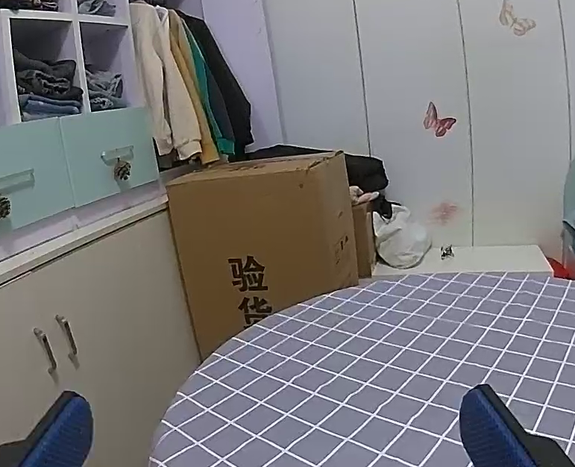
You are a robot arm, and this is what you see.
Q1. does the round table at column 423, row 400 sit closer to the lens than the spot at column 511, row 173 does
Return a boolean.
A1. True

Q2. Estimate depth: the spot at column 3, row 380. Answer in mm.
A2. Approximately 738 mm

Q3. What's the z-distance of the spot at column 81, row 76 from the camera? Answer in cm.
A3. Approximately 111.2 cm

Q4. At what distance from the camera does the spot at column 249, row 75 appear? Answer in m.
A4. Approximately 1.729 m

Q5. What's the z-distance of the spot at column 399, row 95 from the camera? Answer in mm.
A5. Approximately 1646 mm

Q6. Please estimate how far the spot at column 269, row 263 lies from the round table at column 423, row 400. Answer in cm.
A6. Approximately 85.5 cm

